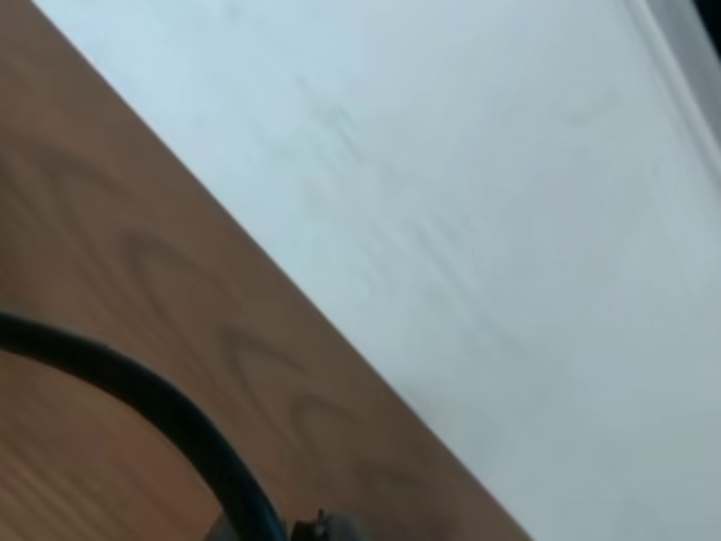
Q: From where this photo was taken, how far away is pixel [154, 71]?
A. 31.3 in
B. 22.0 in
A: B
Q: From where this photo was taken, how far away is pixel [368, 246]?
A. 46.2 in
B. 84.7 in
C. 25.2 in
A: C
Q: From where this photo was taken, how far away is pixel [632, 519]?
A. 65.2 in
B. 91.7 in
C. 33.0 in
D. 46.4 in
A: C
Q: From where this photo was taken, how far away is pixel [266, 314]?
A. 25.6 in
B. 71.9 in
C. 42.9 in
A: A
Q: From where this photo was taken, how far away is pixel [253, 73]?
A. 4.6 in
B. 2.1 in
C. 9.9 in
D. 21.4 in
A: D
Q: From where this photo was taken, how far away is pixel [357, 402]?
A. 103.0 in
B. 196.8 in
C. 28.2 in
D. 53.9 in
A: C
